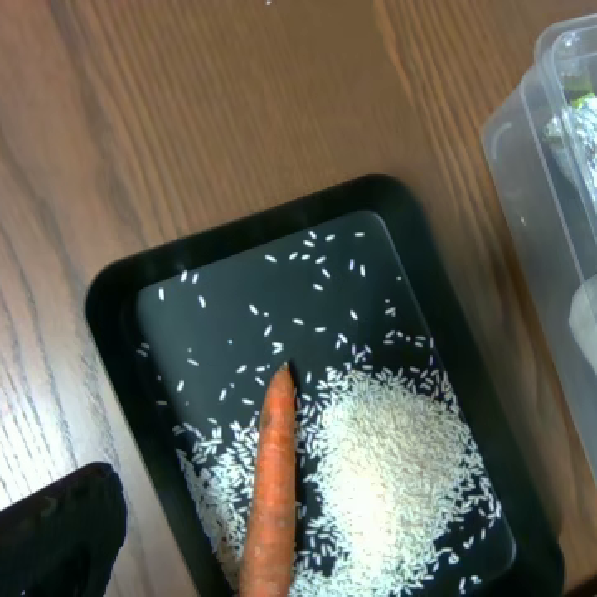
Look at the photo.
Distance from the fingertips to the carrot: 21.7 cm.
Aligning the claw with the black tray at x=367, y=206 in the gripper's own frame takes 0.3 cm left and 2.4 cm down.
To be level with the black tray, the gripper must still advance 25.5 cm.
